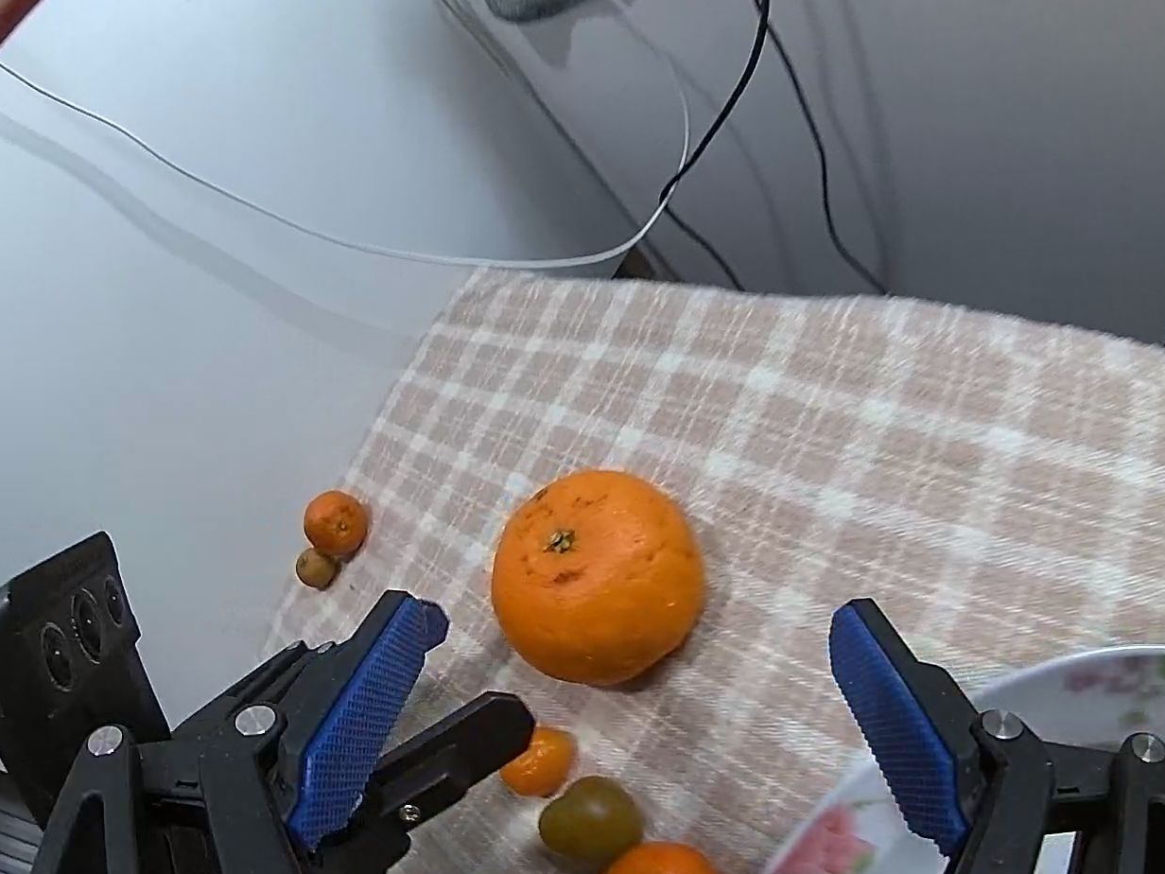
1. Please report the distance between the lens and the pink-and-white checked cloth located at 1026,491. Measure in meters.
0.156 m
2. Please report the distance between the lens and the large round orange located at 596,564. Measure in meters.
0.171 m
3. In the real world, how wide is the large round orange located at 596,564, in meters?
0.070 m
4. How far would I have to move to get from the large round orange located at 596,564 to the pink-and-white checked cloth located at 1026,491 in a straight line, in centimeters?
14.1 cm
